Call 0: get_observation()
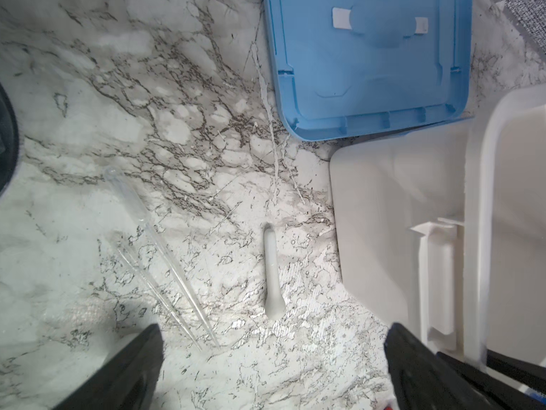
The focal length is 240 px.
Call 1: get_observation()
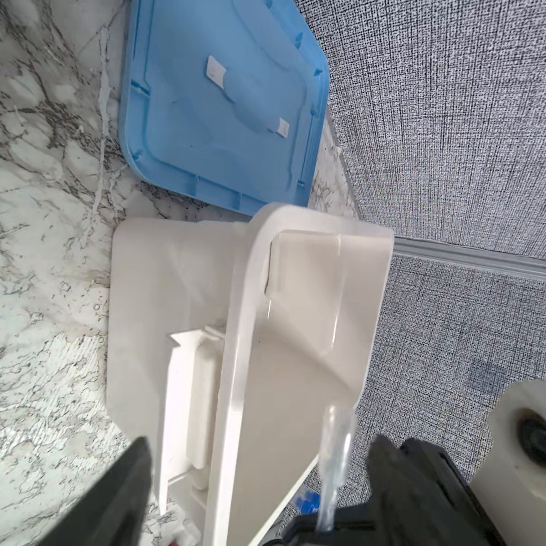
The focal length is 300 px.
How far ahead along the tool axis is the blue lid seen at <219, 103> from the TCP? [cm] Measured along the approach axis, the fingertips are short of the blue lid seen at <219, 103> by 31.4 centimetres.
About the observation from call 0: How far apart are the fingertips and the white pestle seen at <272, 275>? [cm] The white pestle seen at <272, 275> lies roughly 17.9 centimetres from the fingertips.
